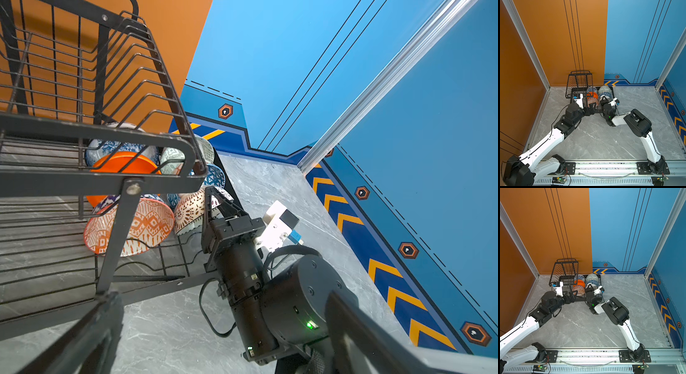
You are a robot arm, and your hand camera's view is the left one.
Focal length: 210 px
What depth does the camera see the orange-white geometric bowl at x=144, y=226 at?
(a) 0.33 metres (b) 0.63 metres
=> (a)
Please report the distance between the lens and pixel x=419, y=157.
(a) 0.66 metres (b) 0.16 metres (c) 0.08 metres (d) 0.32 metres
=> (a)
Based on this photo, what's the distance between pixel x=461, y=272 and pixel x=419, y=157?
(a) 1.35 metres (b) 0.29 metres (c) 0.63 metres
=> (b)
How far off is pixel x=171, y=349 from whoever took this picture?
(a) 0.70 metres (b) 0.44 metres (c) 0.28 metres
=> (c)
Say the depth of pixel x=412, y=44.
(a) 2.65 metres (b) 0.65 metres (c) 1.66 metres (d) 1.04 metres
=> (b)
